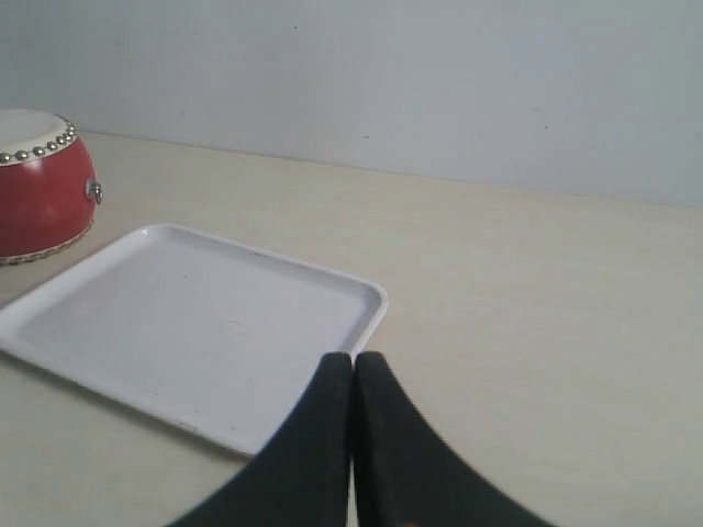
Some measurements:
[request] Left/right offset of the red drum at pixel x=49, y=189 with respect to the end effector (centimetres)?
[reply] 24.6 cm left, roughly.
[request] Estimate the left/right move needed to align the gripper with the tray at pixel x=201, y=329. I need it in centimetres.
[reply] It's 11.1 cm left.
[request] What's the distance to the red drum at pixel x=49, y=189 from the camera position (centimetres)?
[reply] I'd say 45.3 cm.
[request] 60 cm forward along the gripper axis — would that still leave it short of the tray at pixel x=201, y=329?
[reply] no
